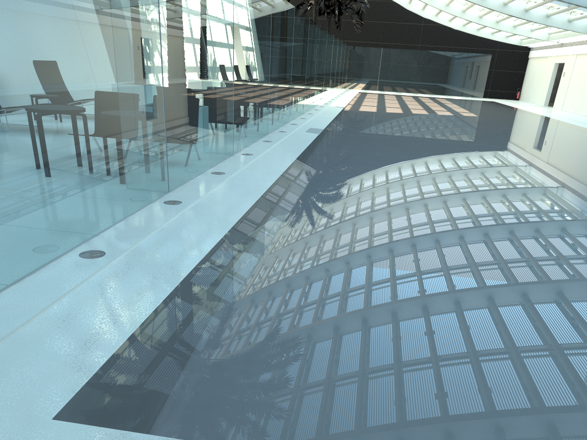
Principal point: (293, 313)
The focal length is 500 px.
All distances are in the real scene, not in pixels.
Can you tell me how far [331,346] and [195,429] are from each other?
103 cm

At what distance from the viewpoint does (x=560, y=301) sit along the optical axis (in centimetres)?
371

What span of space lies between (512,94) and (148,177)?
118ft

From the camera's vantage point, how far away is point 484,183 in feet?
24.9

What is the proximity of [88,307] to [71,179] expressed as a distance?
4.19 ft

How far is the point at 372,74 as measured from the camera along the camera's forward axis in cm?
3393

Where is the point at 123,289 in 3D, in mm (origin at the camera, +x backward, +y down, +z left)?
(-3434, -164, 1168)

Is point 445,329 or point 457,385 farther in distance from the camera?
point 445,329

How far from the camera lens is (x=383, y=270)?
4.07m

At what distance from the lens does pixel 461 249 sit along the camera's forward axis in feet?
15.3

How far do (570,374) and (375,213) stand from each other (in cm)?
328

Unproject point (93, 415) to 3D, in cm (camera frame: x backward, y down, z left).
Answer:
(-225, 46, 90)

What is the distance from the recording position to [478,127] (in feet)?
51.1

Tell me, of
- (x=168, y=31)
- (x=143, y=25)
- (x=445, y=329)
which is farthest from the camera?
(x=168, y=31)

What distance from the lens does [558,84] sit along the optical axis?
3362cm

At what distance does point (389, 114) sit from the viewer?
17.9 meters

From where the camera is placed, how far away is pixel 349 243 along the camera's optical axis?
4.64 metres

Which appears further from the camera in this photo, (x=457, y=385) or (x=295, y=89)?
(x=295, y=89)

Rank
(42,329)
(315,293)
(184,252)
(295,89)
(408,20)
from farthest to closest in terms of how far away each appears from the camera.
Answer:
(408,20), (295,89), (184,252), (315,293), (42,329)

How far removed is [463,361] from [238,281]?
5.59 feet

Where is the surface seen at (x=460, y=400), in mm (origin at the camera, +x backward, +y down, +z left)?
(-2513, 442, -840)

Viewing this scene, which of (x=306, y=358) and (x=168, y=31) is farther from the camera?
(x=168, y=31)

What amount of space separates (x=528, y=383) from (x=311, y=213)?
10.9ft
